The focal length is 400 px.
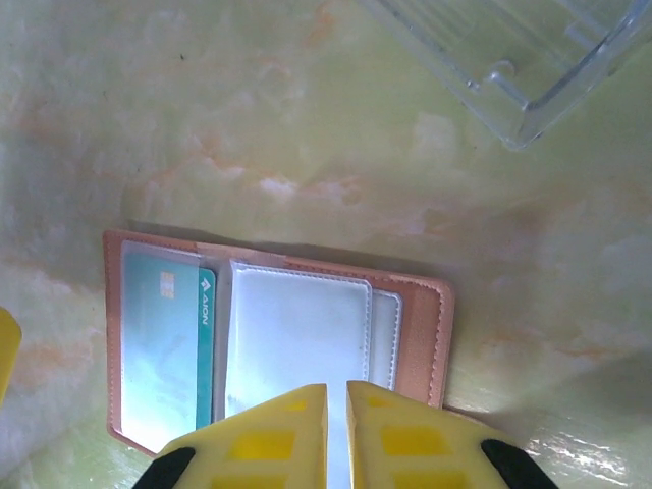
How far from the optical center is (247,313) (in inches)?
6.19

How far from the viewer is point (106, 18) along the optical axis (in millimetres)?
184

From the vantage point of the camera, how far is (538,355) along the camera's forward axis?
11.1 centimetres

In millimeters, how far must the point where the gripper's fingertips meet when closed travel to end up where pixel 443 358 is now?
46

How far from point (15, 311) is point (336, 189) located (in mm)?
232

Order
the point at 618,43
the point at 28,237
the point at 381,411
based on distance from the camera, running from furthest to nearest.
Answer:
the point at 28,237 → the point at 618,43 → the point at 381,411

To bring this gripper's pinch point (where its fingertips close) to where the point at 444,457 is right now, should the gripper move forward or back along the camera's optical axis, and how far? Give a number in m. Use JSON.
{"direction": "back", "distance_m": 0.032}

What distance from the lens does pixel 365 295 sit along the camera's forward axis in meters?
0.134

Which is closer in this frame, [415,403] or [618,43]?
[415,403]

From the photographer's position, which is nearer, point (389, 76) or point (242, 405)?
point (389, 76)

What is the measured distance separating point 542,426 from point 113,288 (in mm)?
191

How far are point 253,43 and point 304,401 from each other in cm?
12.9

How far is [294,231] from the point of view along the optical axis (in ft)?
0.476

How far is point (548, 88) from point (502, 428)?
3.84 inches

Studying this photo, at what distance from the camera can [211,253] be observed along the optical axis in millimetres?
164

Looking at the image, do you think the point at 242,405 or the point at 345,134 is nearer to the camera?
the point at 345,134

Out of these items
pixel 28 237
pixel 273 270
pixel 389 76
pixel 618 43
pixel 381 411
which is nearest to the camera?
pixel 381 411

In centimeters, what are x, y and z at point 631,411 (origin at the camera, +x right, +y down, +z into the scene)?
(7.8, 4.3, 10.2)

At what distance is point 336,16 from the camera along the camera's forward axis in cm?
13.1

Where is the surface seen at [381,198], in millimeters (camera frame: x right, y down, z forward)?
(17, -15, 129)

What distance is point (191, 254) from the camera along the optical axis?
17.0cm

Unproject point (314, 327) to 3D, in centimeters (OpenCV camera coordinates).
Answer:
(-0.5, 3.0, 14.4)

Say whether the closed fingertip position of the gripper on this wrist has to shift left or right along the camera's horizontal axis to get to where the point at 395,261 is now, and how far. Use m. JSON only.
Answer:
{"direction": "right", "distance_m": 0.020}

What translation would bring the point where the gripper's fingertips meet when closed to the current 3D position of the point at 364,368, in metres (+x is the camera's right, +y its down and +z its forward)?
(0.010, 0.006, 0.043)

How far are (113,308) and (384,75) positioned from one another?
168 mm

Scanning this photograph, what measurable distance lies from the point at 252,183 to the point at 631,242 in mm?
121

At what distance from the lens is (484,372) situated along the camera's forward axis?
0.118 m
